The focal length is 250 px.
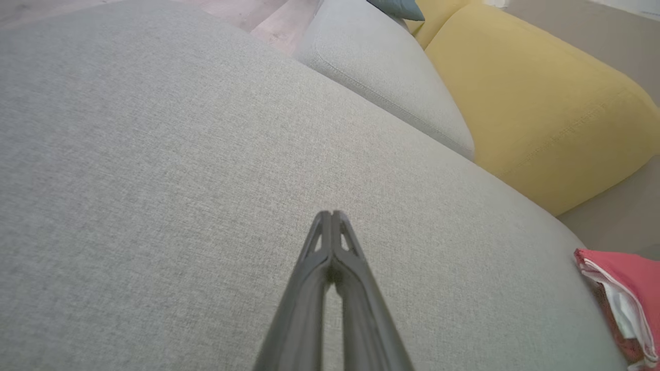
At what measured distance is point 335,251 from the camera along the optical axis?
0.264 ft

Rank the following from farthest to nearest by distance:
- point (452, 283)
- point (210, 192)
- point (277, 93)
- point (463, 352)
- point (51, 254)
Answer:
point (277, 93) > point (452, 283) > point (463, 352) > point (210, 192) > point (51, 254)

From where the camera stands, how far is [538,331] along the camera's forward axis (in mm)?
265

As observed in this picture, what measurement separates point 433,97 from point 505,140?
236mm

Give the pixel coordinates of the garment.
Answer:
[626, 289]

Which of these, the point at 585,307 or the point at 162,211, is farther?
the point at 585,307

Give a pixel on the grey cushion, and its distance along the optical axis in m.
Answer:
(381, 77), 0.619 m

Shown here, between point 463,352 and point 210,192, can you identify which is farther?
point 463,352

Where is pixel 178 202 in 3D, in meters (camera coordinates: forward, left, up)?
(0.164, 0.100, -0.004)

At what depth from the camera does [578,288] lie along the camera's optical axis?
1.226ft

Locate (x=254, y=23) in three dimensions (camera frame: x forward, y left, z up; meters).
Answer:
(1.311, 0.399, 0.920)

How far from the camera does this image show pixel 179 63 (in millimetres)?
247

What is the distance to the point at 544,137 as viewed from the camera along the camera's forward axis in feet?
2.01

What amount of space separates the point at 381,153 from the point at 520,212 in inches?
11.93

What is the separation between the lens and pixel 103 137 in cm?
16.5

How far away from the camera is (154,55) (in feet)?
0.78

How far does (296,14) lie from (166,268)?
83.38 inches

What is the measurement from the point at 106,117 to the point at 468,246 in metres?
0.36

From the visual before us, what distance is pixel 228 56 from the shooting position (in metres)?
0.29
